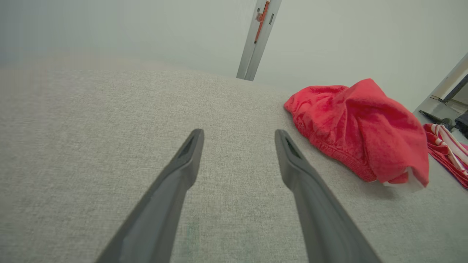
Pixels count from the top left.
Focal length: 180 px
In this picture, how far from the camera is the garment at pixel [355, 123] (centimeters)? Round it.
23 centimeters.

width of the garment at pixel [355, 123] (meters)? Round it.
0.10 meters.

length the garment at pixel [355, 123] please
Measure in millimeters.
213 millimeters.

